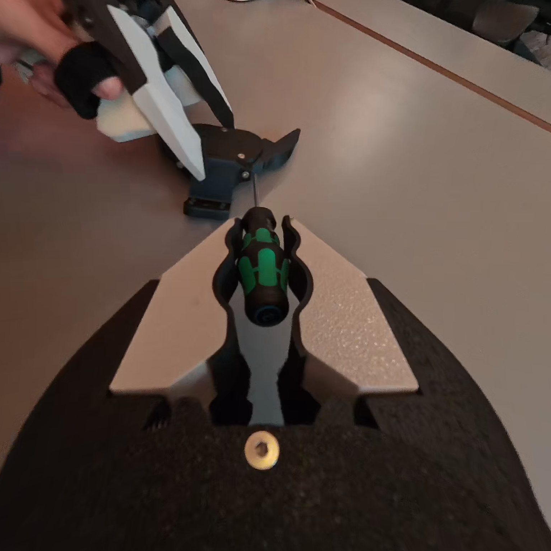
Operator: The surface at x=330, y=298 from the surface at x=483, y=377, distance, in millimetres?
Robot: 175 millimetres
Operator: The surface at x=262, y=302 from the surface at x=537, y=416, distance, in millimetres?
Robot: 210 millimetres
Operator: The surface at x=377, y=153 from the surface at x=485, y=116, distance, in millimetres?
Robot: 180 millimetres
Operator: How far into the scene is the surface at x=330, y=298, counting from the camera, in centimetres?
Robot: 8.8 centimetres
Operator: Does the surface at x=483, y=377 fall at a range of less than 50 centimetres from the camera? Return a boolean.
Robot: True
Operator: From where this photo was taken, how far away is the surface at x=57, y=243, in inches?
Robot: 7.8 inches
